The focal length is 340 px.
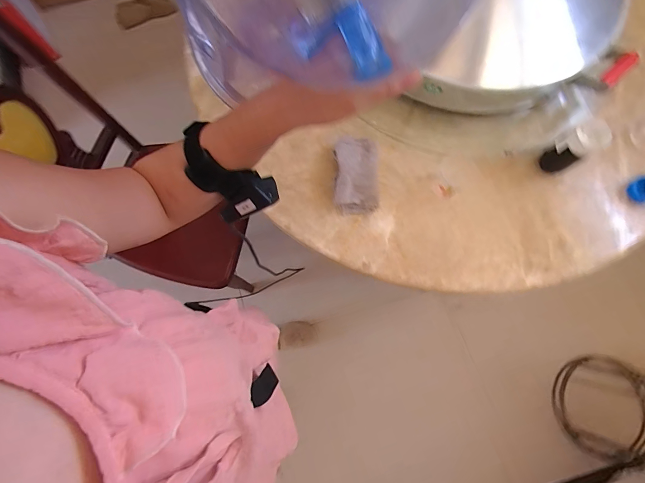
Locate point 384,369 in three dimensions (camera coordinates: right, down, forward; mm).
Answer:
(281, 581, 1550)

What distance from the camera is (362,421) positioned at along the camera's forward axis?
1.488 meters

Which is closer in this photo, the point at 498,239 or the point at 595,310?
the point at 498,239

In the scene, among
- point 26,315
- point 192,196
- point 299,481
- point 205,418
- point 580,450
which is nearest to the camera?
point 26,315

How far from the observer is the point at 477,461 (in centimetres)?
130.9

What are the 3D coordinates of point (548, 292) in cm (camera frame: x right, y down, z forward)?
(88.2, 19.7, 133.1)

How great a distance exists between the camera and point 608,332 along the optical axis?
126.0cm

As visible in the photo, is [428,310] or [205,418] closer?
[205,418]

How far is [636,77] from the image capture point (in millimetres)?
781

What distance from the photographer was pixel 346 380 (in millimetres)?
1569

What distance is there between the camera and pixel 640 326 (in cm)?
123.9

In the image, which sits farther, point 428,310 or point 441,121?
point 428,310

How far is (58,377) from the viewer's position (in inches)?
6.83

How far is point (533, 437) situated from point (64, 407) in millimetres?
1578

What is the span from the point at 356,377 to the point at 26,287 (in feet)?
5.104

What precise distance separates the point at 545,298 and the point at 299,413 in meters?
1.139

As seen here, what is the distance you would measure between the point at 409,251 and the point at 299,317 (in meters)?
0.786

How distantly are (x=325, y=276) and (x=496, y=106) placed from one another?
81.9 cm

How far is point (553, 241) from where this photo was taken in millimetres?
697

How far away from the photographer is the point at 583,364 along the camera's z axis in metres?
1.270

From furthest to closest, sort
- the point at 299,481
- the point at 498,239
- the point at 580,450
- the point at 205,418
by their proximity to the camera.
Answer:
1. the point at 299,481
2. the point at 580,450
3. the point at 498,239
4. the point at 205,418

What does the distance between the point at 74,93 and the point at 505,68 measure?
1.128 meters

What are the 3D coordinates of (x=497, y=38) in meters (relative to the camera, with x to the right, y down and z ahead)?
(0.453, -0.526, 0.875)
